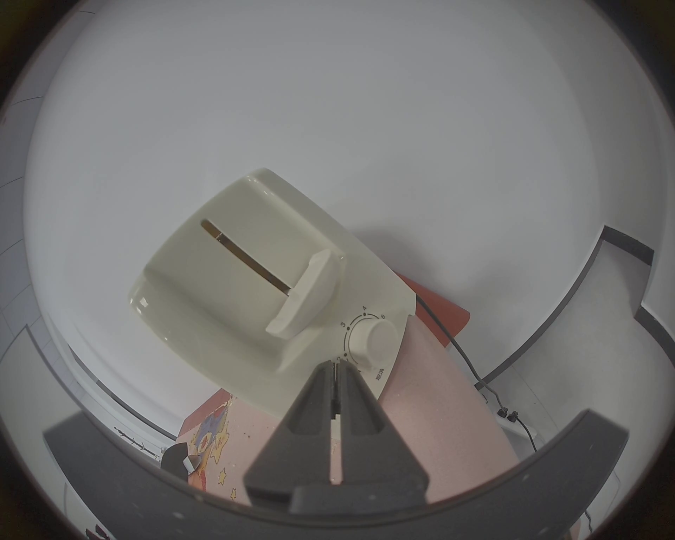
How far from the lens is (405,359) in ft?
0.381

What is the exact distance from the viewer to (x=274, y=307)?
8.9 cm

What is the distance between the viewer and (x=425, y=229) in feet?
0.890

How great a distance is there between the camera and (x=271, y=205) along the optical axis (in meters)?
0.099

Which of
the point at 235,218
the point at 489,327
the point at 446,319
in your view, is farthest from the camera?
the point at 489,327

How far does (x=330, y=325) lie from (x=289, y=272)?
36 mm

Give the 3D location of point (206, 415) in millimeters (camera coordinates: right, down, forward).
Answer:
(-390, 432, 380)

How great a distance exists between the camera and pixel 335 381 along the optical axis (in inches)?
3.02

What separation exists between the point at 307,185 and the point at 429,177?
17.9 cm

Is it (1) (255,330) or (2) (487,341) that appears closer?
(1) (255,330)

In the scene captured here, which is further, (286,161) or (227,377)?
(286,161)

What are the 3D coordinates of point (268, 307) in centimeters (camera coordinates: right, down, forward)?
(-3.4, 1.9, 8.8)

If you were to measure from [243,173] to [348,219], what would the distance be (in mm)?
167

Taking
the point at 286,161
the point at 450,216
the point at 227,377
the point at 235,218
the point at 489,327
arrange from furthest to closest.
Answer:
the point at 489,327, the point at 450,216, the point at 286,161, the point at 235,218, the point at 227,377

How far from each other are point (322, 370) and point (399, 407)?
0.210 ft

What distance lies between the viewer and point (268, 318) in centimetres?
8.6

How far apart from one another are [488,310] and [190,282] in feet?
1.686

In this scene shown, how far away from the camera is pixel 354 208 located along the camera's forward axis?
257 mm

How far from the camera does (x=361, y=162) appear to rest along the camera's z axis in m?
0.229

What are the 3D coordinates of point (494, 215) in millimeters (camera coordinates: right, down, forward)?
(283, -99, 260)

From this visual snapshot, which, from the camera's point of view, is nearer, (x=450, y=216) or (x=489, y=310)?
(x=450, y=216)

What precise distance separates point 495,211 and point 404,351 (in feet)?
1.041

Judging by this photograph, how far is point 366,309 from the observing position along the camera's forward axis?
0.108m
